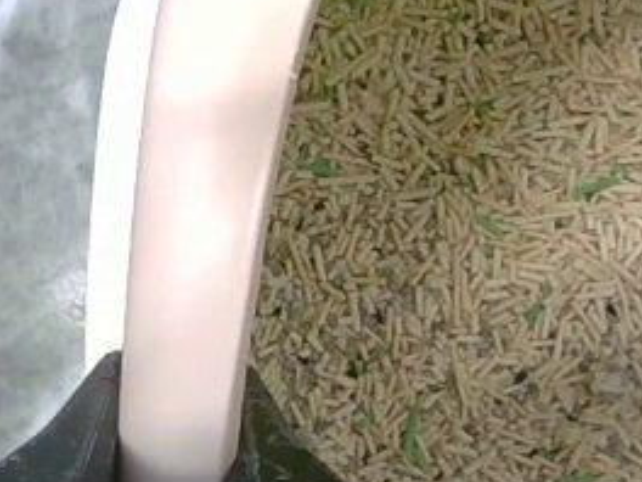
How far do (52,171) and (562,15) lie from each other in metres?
0.14

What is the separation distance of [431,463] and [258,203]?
133 mm

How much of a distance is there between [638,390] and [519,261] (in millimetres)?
40

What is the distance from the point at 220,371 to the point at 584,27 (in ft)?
0.51

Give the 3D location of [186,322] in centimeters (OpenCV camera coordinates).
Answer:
(-1.5, 0.9, 10.7)

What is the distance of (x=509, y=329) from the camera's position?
0.23m

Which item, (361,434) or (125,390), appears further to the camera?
(361,434)

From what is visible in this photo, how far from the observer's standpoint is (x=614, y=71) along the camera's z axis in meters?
0.23

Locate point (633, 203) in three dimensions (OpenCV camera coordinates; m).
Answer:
(0.071, -0.009, 0.227)

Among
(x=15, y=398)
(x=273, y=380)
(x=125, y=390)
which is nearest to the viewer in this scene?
(x=125, y=390)

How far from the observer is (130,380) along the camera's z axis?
107 millimetres

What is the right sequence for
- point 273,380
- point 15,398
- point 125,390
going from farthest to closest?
point 15,398 → point 273,380 → point 125,390

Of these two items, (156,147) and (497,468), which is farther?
(497,468)

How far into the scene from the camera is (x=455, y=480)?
0.23 m

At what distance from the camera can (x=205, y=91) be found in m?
0.11

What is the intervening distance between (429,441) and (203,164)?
135 mm

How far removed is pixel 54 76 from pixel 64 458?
0.18 meters

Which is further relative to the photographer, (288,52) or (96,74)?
(96,74)

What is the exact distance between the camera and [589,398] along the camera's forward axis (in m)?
0.23

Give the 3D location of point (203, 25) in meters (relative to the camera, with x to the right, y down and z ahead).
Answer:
(-0.013, -0.024, 0.107)

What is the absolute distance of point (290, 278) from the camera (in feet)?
0.74

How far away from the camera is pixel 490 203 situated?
228mm

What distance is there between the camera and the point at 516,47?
22.8cm
